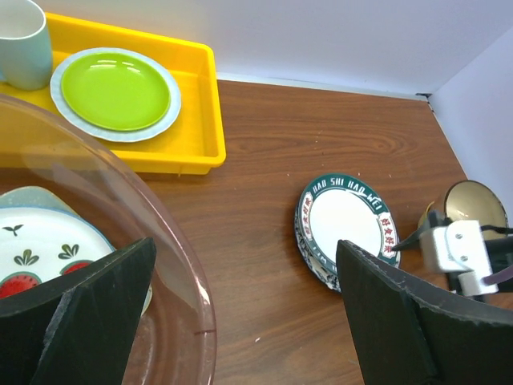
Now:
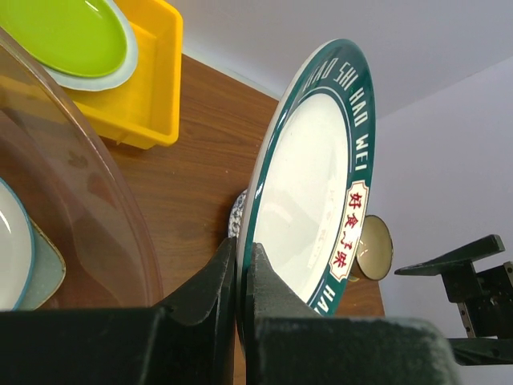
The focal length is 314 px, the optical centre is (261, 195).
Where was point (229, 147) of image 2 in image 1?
[287, 151]
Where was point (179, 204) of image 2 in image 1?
[246, 216]
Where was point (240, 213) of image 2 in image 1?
[308, 212]
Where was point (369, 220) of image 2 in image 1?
[464, 186]
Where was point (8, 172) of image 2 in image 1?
[96, 219]
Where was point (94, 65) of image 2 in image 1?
[146, 116]
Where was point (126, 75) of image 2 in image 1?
[173, 116]
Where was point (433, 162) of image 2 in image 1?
out of view
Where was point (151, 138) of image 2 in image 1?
[204, 164]
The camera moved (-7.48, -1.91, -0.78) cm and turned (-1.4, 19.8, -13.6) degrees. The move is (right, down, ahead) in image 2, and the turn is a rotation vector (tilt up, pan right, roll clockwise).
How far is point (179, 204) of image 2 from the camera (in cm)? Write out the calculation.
Same point in image 1: (246, 216)
Lens distortion: small
Corrected for the turn = (246, 216) rotated by (1.4, -19.8, 13.6) degrees = (128, 192)
Disparity in x = 128 - 179 = -51 px
Pixels from centre = 128 - 261 = -133 px
Depth = (focal length × move right - pixels from centre × move ahead) / disparity = (314 × (-7.48) - (-133) × (-0.78)) / (-51) = (-2348.72 - 103.74) / (-51) = -2452.46 / (-51) = 48.1 cm
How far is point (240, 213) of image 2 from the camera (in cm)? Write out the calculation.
Same point in image 1: (308, 212)
Lens distortion: small
Corrected for the turn = (308, 212) rotated by (1.4, -19.8, 13.6) degrees = (195, 202)
Disparity in x = 195 - 240 = -45 px
Pixels from centre = 195 - 261 = -66 px
Depth = (focal length × move right - pixels from centre × move ahead) / disparity = (314 × (-7.48) - (-66) × (-0.78)) / (-45) = (-2348.72 - 51.48) / (-45) = -2400.2 / (-45) = 53.3 cm
